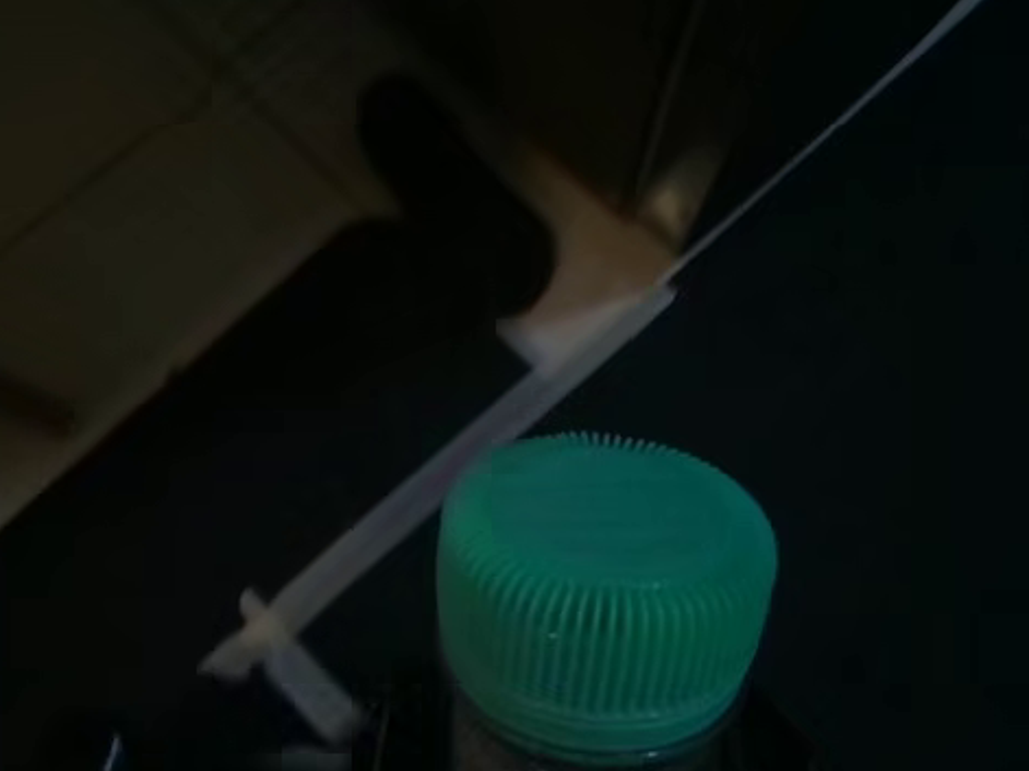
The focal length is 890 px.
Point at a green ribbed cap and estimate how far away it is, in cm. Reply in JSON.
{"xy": [606, 562], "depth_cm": 6.7}
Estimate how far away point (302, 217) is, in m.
0.697
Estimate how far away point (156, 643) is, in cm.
64.0
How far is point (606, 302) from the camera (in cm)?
68.1
